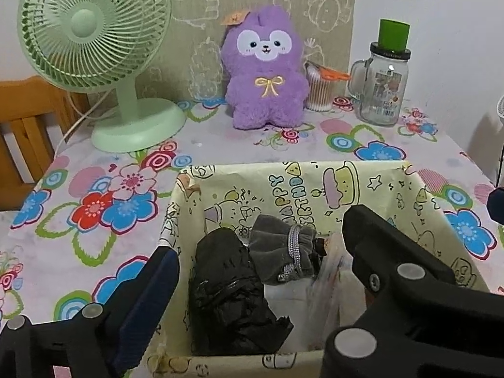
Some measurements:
Question: Panning a tight window horizontally from the green desk fan toward the grey drawstring pouch: is that a pan to the left or right?
Answer: right

Question: If the grey drawstring pouch tows the green lid behind it, which way is the pair heading in the image, right or left?
Answer: left

Question: If the camera's near clipping plane were pushed steadily outward, which of the green desk fan or the green lid would get clipped first?
Answer: the green desk fan

Question: If the picture were flipped upside down, would the grey drawstring pouch be below the purple plush toy?
Answer: no

Question: If this photo were rotated 180 degrees, would the green desk fan end up to the right or left of the green lid?
Answer: right

